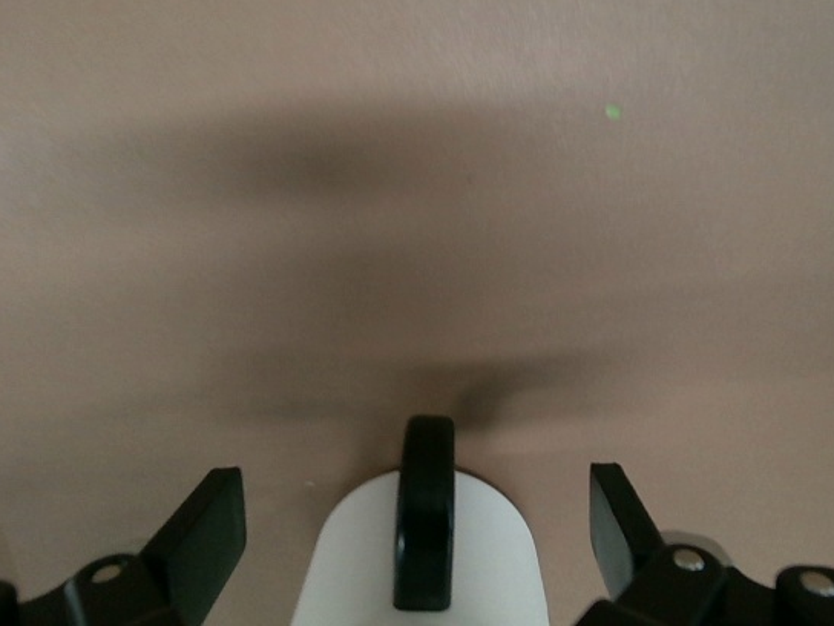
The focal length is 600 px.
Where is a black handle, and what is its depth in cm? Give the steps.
Location: (425, 534)
Edge pixels: (397, 512), (454, 515)
Size in the image = sqrt((454 - 397)^2 + (515 - 512)^2) = 57 px
Physical size: about 1.6 cm
Depth = focal length * physical size / size in the image = 600 * 1.6 / 57 = 16.8 cm
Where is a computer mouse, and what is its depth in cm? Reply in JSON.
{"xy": [482, 566], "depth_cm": 18.7}
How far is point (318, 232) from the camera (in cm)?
21.4
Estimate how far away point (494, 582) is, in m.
0.184
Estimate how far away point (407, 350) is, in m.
0.224
